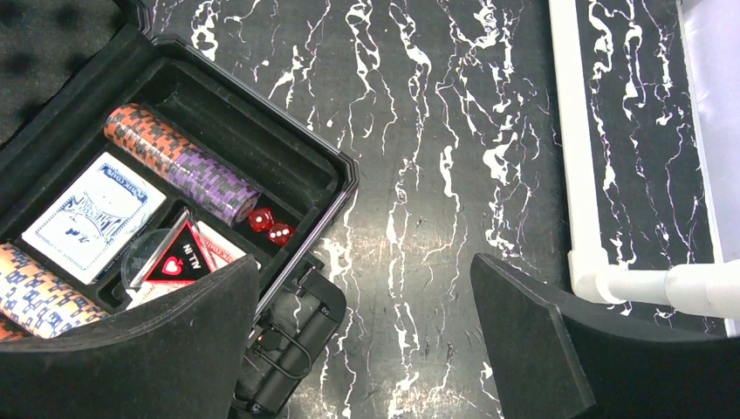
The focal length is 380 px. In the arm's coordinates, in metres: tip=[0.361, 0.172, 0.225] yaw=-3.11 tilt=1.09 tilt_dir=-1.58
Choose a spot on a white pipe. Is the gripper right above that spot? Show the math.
White pipe: pixel (697, 287)
Going straight down, the gripper lands at: (349, 281)
Error right in the picture ≈ 0.217 m
Error up in the picture ≈ -0.012 m
Picture right, in the arm's axes = (cos(yaw), sin(yaw)) = (cos(-3.11), sin(-3.11)) = (-1.000, -0.032)
Picture up, in the arm's axes = (-sin(yaw), cos(yaw)) = (0.032, -1.000)
Move = error right × picture right + error up × picture up = 0.217 × (-1.000, -0.032) + (-0.012) × (0.032, -1.000) = (-0.217, 0.005) m
New position = tip + move = (0.361, 0.172) + (-0.217, 0.005) = (0.144, 0.177) m
Distance to move = √((-0.217)² + 0.005²) = 0.217 m
Lined up (within 0.02 m)? 0.217 ≥ 0.02, so no
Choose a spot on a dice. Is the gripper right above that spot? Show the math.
Dice: pixel (260, 218)
Going straight down, the gripper lands at: (349, 281)
Error right in the picture ≈ -0.078 m
Error up in the picture ≈ 0.054 m
Picture right, in the arm's axes = (cos(yaw), sin(yaw)) = (cos(-3.11), sin(-3.11)) = (-1.000, -0.032)
Picture up, in the arm's axes = (-sin(yaw), cos(yaw)) = (0.032, -1.000)
Move = error right × picture right + error up × picture up = -0.078 × (-1.000, -0.032) + 0.054 × (0.032, -1.000) = (0.080, -0.052) m
New position = tip + move = (0.361, 0.172) + (0.080, -0.052) = (0.441, 0.120) m
Distance to move = √(0.080² + (-0.052)²) = 0.095 m
Lined up (within 0.02 m)? 0.095 ≥ 0.02, so no
